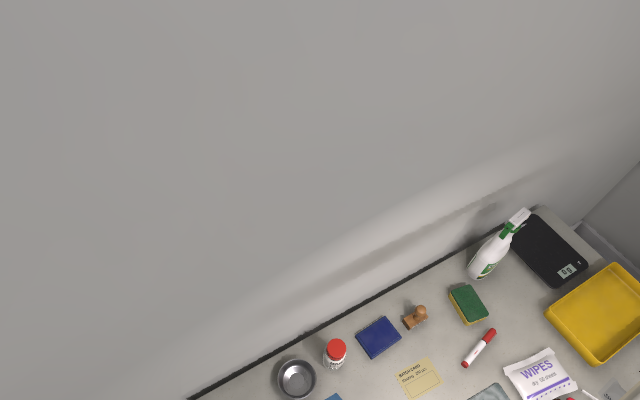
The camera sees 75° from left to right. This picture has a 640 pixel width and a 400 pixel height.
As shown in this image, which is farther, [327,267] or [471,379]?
[471,379]

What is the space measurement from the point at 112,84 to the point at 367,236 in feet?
1.94

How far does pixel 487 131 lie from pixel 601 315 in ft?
2.43

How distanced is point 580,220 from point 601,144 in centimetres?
107.2

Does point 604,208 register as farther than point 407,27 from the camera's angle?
Yes

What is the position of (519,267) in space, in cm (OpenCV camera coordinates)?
(58.4, 19.8, 122.4)

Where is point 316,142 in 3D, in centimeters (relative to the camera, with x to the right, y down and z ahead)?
(-0.4, -7.2, 52.6)

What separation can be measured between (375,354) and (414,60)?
29.61 inches

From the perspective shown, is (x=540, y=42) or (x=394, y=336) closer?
(x=540, y=42)

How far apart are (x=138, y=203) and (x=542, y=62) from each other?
0.66 metres

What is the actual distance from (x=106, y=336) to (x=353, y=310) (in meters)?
0.71

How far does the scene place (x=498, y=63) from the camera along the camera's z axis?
62.0 cm

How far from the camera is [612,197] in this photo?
2.02 m

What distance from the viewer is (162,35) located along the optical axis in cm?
32.5

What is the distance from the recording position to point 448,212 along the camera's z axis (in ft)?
3.25

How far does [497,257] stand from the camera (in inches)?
43.15

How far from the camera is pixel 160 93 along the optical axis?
0.36 metres

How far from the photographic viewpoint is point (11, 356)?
1.689 ft

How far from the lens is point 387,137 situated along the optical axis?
60.6 cm

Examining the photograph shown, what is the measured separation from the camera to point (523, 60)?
2.142ft

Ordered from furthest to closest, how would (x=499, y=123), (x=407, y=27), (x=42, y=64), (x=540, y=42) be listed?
(x=499, y=123) → (x=540, y=42) → (x=407, y=27) → (x=42, y=64)

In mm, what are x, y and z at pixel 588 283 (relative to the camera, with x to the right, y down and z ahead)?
(774, 241, 1204)

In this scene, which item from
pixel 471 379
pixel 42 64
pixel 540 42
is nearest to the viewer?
pixel 42 64
